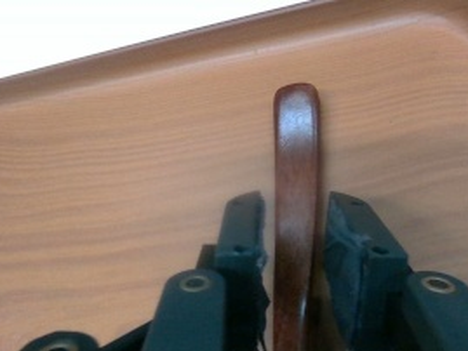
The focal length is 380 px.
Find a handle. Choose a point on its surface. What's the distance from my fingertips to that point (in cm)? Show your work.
Where the fingertips would meet: pixel (286, 230), depth ≈ 11.2 cm
Handle: pixel (294, 138), depth ≈ 12.8 cm
Forward = object depth - fingertip depth = 12.8 - 11.2 = 1.6 cm
Right of the fingertips ≈ 0.4 cm
Down from the fingertips ≈ -3.0 cm
Total distance = sqrt(forward^2 + right^2 + down^2) = sqrt(1.6^2 + 0.4^2 + (-3.0)^2) = 3.4 cm
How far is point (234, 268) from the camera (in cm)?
7.7
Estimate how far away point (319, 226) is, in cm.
11.8
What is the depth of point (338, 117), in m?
0.131
